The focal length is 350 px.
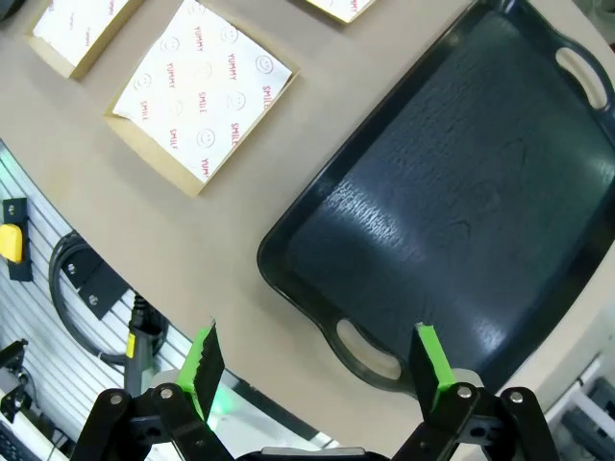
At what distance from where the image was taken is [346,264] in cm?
31.3

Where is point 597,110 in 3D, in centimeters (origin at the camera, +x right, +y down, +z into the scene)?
(33.2, -14.7, 28.0)

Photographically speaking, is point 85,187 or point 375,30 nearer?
point 375,30

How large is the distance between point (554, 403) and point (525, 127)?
1.210 ft

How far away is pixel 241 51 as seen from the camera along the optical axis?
27.9 cm

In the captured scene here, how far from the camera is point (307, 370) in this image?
0.34 meters

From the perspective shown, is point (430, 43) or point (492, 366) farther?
point (492, 366)

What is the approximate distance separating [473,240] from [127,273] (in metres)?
0.35

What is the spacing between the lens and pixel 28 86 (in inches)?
11.68

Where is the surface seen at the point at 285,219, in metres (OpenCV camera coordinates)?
(-0.018, -0.016, 0.284)

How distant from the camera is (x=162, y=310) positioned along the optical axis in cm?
33.0

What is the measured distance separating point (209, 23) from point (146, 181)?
0.16 meters

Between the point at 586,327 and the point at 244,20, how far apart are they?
51.8cm

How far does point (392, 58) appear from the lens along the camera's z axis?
289 mm

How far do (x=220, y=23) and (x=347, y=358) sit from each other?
322 mm

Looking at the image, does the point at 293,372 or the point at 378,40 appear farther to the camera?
the point at 293,372

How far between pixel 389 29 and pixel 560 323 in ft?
1.22

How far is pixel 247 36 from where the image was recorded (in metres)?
0.27

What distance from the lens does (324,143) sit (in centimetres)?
30.3

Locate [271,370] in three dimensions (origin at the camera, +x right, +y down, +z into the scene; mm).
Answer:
(-38, 134, 337)

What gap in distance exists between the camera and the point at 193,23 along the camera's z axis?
26.2 cm
